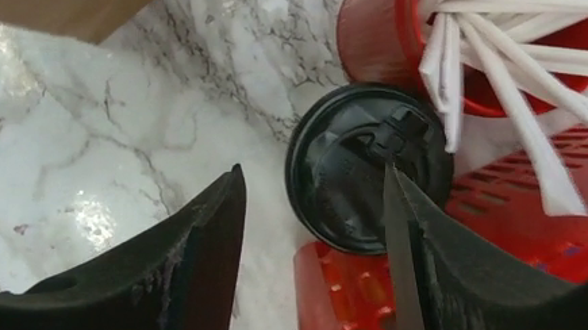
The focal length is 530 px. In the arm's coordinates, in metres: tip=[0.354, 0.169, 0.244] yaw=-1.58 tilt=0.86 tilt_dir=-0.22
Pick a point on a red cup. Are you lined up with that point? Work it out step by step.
Red cup: at (380, 41)
Going straight down, the gripper lands at: (250, 133)
Offset right in the image ≈ 0.063 m
Offset up in the image ≈ 0.054 m
Image right, in the arm's axes = (cos(yaw), sin(yaw)) = (cos(-1.58), sin(-1.58)) = (-0.009, -1.000)
Image up, in the arm's axes = (-sin(yaw), cos(yaw)) = (1.000, -0.009)
Move = offset right × image right + offset up × image up = 0.063 × (-0.009, -1.000) + 0.054 × (1.000, -0.009) = (0.053, -0.063) m
Target = tip + move = (0.354, 0.169) + (0.053, -0.063) = (0.407, 0.106) m
Length of the move = √(0.053² + (-0.063)²) = 0.082 m
Lined up (within 0.02 m)? 0.082 ≥ 0.02, so no
